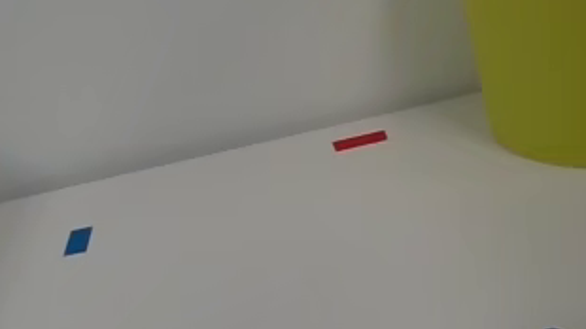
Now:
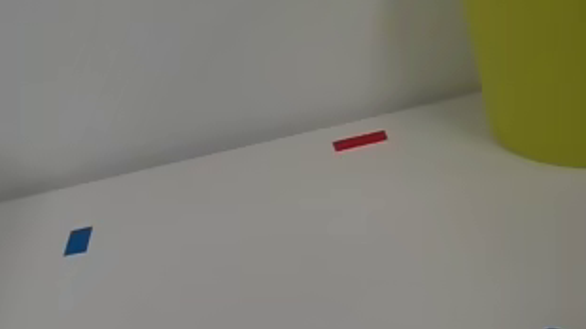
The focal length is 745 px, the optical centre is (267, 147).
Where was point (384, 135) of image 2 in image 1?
[384, 135]
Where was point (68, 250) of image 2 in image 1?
[68, 250]
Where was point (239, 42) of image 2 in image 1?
[239, 42]
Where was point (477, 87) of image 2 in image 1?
[477, 87]
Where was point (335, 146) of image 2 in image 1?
[335, 146]
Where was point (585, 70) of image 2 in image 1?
[584, 70]
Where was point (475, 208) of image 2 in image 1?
[475, 208]
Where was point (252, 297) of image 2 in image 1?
[252, 297]
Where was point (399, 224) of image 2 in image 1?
[399, 223]
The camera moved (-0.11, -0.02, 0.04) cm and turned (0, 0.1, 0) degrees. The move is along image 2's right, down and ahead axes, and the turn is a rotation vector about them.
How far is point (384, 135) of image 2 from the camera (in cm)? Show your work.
In image 1: (384, 135)
Lens distortion: small
Without the rotation = (384, 135) rotated by (0, -0.1, 0) degrees = (383, 135)
Disparity in x = 383 - 384 = -1 px, too small to triangulate
Depth by eye ≈ 64.4 cm
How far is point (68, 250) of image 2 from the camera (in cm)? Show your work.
In image 1: (68, 250)
Lens distortion: small
Without the rotation = (68, 250) rotated by (0, -0.1, 0) degrees = (67, 250)
Disparity in x = 67 - 68 = -1 px, too small to triangulate
Depth by eye ≈ 60.8 cm
